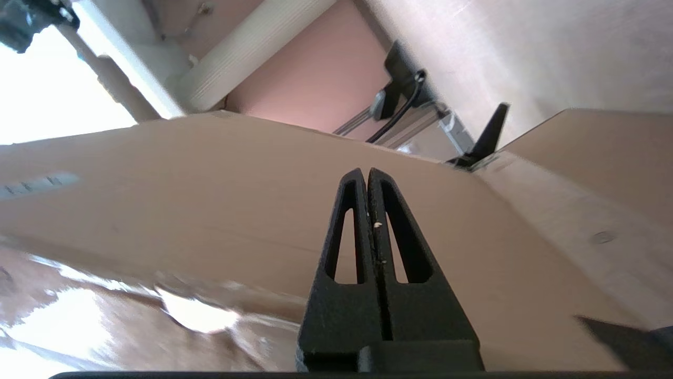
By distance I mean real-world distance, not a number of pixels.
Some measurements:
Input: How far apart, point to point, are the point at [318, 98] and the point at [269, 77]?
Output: 0.22 meters
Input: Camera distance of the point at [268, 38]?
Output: 1.13 meters
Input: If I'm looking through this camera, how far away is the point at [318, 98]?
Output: 1.41 meters
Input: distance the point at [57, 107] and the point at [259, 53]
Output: 1.12 meters
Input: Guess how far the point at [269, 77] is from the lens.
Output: 1.40 meters
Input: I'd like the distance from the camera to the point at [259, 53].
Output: 1.17 meters
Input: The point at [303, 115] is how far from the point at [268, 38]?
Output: 0.38 meters
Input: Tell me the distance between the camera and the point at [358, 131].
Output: 1.37 meters
